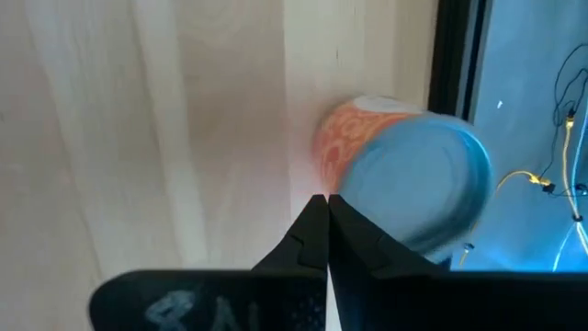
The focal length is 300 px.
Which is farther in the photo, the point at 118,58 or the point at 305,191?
the point at 305,191

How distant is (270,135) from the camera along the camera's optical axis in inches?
5.68

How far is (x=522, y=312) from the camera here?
0.107 ft

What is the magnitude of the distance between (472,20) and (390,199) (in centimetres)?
12.4

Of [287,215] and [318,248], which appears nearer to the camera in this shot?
[318,248]

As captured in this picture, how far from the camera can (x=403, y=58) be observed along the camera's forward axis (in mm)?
167

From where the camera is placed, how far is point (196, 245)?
14.3 cm

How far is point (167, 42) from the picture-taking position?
115 mm

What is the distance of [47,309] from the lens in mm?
122

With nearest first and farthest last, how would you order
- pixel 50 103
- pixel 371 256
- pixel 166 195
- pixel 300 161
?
pixel 371 256 → pixel 50 103 → pixel 166 195 → pixel 300 161

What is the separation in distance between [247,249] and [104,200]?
7.1cm

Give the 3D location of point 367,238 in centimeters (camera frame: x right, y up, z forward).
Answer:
(1.8, -1.8, 7.1)

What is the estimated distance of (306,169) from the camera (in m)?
0.159

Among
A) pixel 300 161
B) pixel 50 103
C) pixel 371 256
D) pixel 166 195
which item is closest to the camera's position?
pixel 371 256

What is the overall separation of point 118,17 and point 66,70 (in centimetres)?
2.6

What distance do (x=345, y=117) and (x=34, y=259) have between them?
0.141m

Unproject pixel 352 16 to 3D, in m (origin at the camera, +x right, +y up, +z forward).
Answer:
(0.029, 0.073, 0.146)

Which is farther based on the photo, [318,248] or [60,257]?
[60,257]

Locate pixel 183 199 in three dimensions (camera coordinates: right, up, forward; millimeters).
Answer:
(-50, -16, 134)

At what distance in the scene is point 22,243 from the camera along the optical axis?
0.366 ft

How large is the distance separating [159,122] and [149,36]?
0.108 ft

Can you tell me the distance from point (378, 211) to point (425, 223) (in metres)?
0.024

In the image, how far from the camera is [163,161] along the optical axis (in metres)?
0.126
